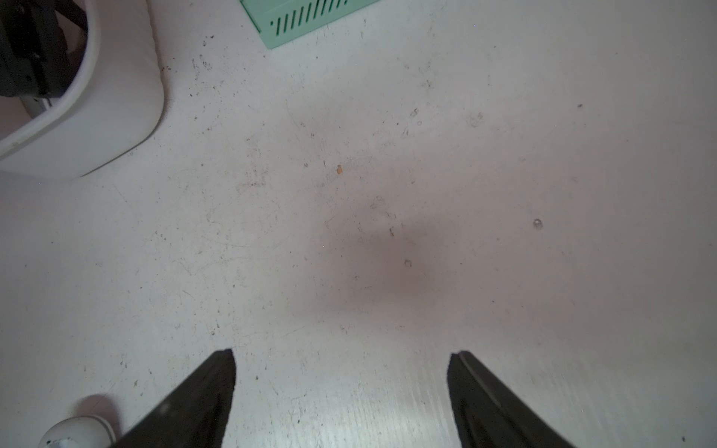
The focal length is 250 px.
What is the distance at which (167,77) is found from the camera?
0.791 ft

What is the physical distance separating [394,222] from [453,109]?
8.6 cm

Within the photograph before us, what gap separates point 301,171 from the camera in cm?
19.4

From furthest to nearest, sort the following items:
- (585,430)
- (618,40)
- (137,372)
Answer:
(137,372), (618,40), (585,430)

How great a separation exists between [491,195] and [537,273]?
0.051 meters

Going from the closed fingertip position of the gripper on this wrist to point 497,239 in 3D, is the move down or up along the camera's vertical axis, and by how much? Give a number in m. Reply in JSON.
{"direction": "up", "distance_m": 0.042}

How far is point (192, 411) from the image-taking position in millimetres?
71

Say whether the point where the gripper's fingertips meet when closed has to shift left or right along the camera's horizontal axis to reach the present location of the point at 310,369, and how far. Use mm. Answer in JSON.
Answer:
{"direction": "left", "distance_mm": 25}

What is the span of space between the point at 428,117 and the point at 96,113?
0.245 m

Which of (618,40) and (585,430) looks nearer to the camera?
(585,430)

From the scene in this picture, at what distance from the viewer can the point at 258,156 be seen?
0.205m

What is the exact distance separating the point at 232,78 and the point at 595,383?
32.3 cm

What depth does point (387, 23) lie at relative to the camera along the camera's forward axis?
0.654 ft

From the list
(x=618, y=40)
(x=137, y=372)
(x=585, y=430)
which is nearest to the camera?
(x=585, y=430)

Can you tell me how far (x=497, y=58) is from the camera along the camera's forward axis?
0.578 feet

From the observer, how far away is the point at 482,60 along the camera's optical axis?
178 mm

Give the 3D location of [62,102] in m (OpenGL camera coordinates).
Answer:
(-0.191, 0.076, -0.168)

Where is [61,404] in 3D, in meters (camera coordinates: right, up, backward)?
(-0.235, -0.139, -0.206)

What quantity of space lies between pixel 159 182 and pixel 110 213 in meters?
0.056

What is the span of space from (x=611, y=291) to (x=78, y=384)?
38.5 centimetres

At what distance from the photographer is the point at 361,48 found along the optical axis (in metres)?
0.201

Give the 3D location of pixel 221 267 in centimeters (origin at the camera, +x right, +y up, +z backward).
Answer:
(-9.8, -3.1, -19.6)

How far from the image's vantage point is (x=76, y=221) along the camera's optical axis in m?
0.236

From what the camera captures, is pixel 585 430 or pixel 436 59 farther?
pixel 436 59

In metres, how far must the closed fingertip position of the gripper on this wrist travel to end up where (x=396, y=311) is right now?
0.075

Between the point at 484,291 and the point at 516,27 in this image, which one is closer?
the point at 484,291

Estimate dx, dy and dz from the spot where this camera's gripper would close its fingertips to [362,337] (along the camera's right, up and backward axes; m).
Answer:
(0.009, -0.019, -0.070)
